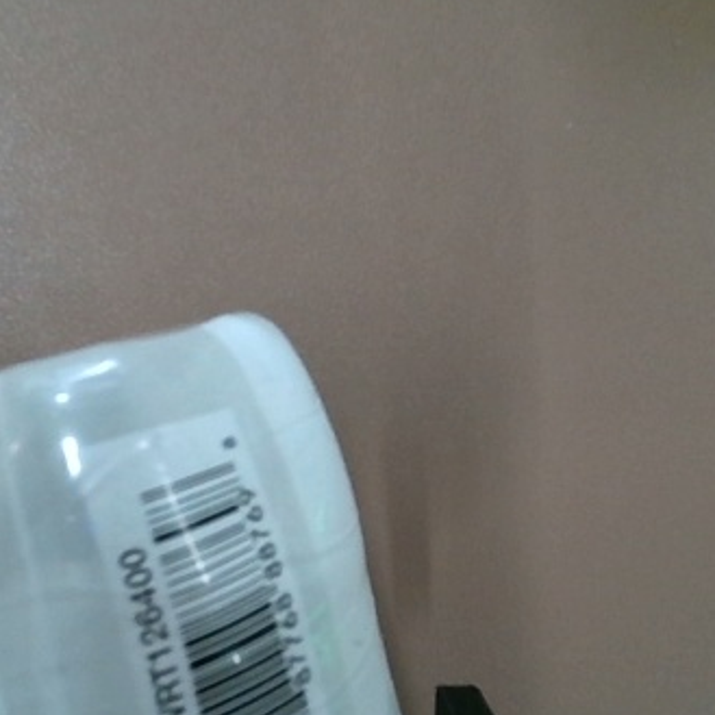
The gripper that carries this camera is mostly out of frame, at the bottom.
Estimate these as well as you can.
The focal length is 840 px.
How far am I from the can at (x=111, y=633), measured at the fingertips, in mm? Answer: 59 mm
